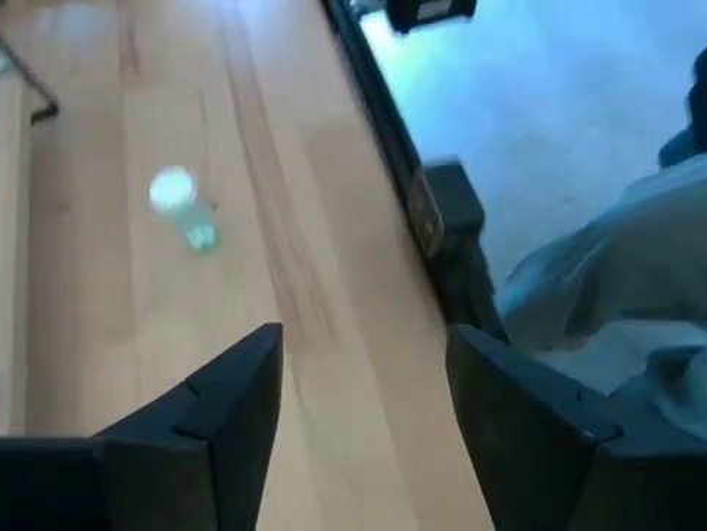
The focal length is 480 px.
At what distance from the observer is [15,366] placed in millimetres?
253

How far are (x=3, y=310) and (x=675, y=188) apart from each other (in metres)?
0.64

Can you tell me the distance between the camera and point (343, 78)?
0.40 metres

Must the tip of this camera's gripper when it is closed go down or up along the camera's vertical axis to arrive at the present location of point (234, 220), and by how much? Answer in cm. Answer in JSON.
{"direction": "up", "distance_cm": 5.2}

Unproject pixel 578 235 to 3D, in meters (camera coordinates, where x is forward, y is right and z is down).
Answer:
(0.684, 0.310, -0.042)

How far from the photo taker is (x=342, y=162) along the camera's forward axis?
360mm

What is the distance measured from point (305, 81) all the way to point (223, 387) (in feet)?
1.22

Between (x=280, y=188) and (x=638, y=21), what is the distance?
5.685ft

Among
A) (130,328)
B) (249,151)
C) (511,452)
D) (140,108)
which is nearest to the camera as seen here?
(511,452)

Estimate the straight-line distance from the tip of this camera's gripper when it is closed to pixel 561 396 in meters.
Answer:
0.05

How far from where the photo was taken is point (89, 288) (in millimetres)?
320

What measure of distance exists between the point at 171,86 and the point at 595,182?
47.79 inches

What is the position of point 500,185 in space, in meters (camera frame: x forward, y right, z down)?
(1.326, 0.395, -0.218)

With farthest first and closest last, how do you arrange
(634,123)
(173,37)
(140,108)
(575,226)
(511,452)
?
(634,123) > (575,226) > (173,37) > (140,108) > (511,452)

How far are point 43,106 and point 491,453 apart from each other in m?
0.47

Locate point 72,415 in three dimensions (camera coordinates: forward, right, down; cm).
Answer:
(28.1, -17.4, 9.3)

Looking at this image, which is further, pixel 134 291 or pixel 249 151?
pixel 249 151

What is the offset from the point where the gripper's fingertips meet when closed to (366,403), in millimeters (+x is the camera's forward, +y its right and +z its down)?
(169, 4, 60)

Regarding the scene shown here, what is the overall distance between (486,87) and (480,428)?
1.56m

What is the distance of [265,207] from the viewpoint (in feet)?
1.13

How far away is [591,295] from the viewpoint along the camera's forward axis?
687mm

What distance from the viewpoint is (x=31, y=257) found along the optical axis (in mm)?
334

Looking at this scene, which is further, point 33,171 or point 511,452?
point 33,171

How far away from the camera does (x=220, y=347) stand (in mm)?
297

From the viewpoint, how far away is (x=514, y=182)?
52.30 inches

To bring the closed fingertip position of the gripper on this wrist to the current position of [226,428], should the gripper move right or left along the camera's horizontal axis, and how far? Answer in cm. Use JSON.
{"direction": "left", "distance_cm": 2.0}
